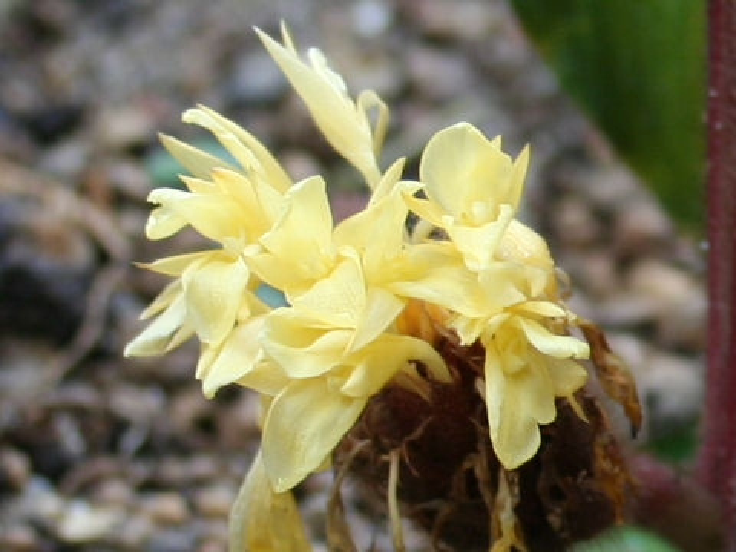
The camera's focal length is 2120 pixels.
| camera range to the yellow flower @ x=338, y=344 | 21.0 centimetres |
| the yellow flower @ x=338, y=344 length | 3.2 centimetres |
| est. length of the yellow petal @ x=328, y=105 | 2.1 centimetres |
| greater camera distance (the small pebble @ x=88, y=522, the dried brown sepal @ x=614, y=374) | the small pebble |
